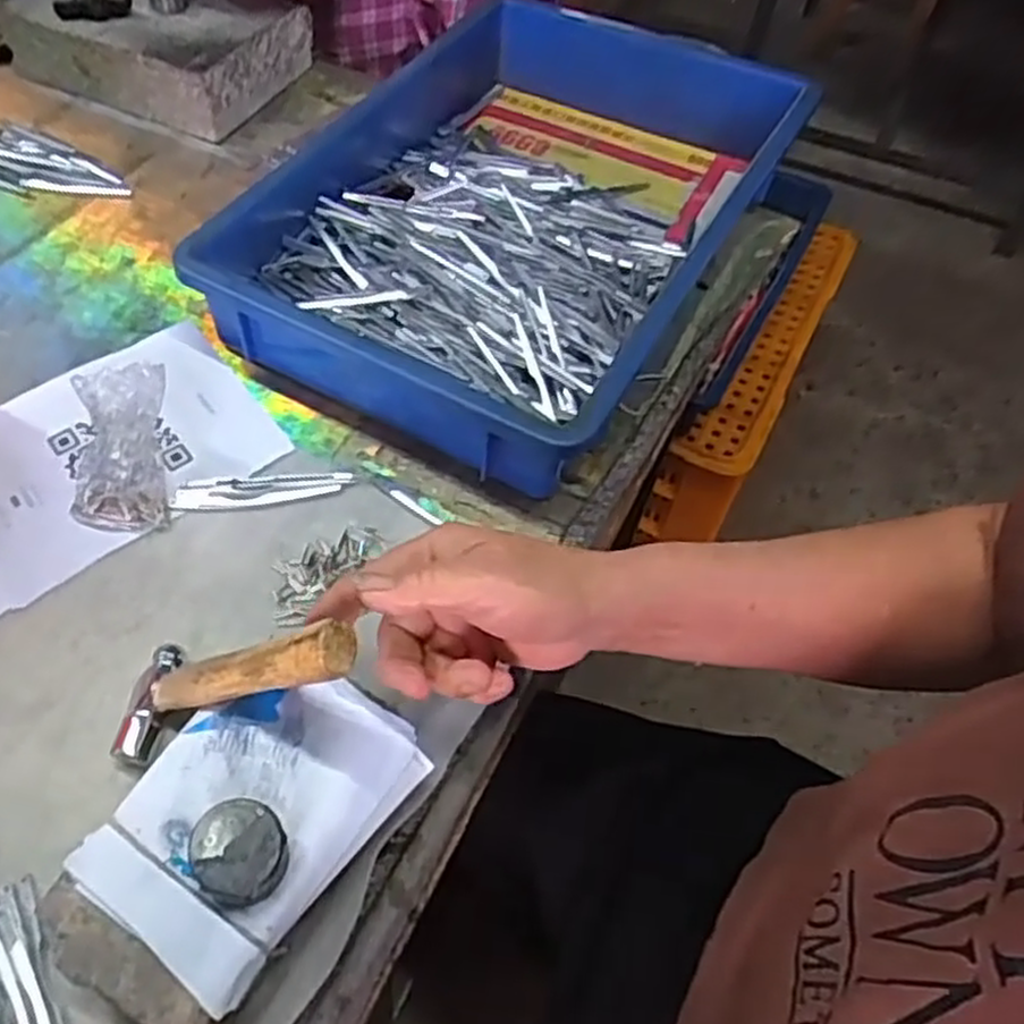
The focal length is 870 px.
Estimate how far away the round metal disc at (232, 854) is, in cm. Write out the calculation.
Opposite edges: (240, 796), (240, 909)
Physical size across the line of sight ≈ 4.7 cm
Size in the image = 909 − 796 = 113 px
Distance = focal length × physical size ÷ size in the image = 870 × 4.7 ÷ 113 = 36.2 cm
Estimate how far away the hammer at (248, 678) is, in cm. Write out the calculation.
Opposite edges: (110, 749), (356, 636)
Physical size across the line of sight ≈ 12.2 cm
Size in the image = √((356 − 110)² + (749 − 636)²) = 271 px
Distance = focal length × physical size ÷ size in the image = 870 × 12.2 ÷ 271 = 39.2 cm
